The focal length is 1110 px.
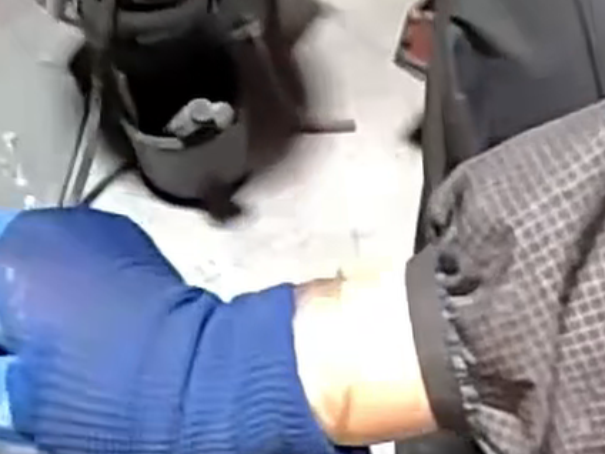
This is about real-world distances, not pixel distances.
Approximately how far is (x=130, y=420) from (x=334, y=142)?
539 mm

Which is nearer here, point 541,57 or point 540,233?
point 540,233

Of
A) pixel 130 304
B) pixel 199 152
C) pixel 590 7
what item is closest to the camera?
pixel 130 304

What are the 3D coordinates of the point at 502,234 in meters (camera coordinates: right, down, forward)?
(0.052, 0.002, 0.297)

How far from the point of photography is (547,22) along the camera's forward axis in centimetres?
37.3

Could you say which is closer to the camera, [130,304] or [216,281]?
[130,304]

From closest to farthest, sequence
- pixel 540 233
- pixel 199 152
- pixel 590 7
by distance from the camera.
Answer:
1. pixel 540 233
2. pixel 590 7
3. pixel 199 152

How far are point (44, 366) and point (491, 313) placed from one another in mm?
124

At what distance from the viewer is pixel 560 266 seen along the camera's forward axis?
0.291 meters

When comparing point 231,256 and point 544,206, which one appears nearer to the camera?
point 544,206

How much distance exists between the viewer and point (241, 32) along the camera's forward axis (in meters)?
0.742

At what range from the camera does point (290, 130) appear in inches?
32.86

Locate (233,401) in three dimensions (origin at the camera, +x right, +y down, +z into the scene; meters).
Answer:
(-0.020, 0.050, 0.325)

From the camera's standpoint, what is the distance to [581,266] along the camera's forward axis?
306 mm

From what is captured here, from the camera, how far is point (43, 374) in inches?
12.27

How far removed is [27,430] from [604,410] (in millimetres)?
159

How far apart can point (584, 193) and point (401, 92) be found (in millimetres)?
618

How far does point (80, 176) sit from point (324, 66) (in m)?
0.234

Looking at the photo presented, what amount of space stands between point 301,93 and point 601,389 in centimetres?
54.8

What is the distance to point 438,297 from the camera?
1.047ft

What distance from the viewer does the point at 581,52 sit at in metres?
0.375

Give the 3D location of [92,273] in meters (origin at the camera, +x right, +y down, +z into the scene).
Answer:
(-0.062, 0.014, 0.326)

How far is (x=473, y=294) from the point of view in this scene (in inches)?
12.29
